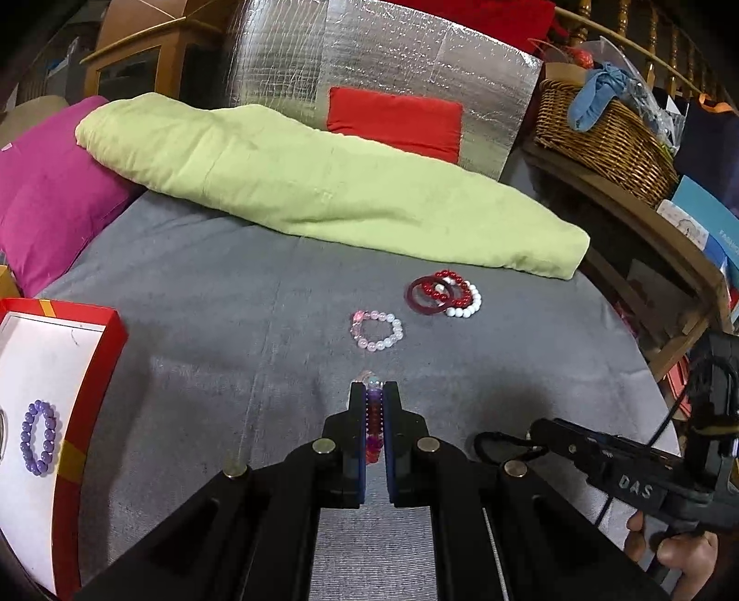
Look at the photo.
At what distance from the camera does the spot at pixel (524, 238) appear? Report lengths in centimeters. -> 38.4 cm.
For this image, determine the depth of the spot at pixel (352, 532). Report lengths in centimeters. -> 12.9 cm.
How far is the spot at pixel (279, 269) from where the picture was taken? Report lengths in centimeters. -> 28.7 cm.
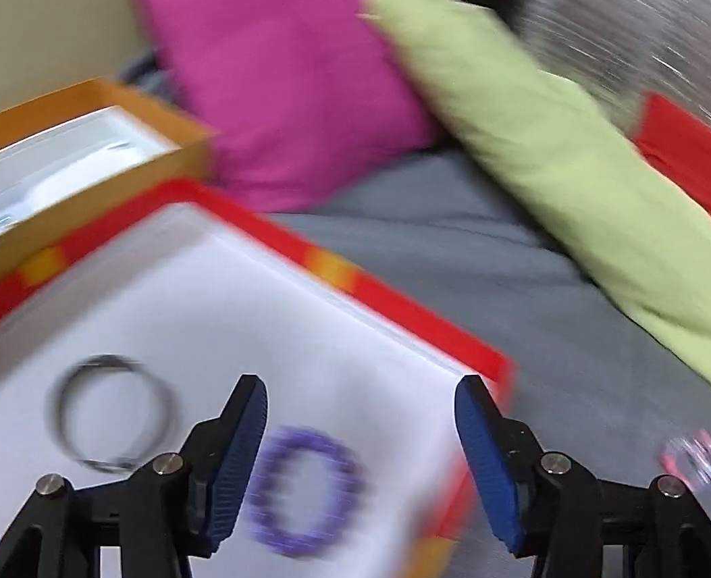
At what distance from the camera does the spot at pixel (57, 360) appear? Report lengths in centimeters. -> 18.3 cm.
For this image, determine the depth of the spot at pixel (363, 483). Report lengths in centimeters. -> 18.1 cm.
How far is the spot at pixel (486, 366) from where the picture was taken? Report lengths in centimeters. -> 23.0 cm.
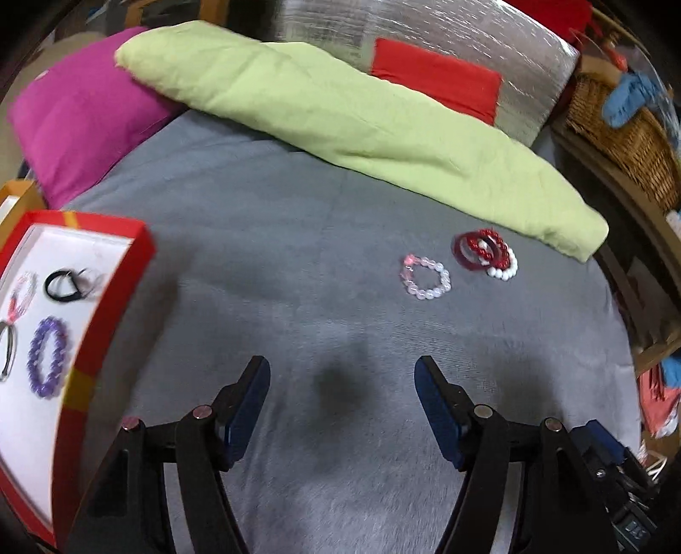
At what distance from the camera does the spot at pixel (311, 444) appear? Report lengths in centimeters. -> 12.7 cm.
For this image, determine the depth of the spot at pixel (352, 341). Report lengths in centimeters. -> 17.1 cm.
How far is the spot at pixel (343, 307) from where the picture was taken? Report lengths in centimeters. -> 18.5 cm.
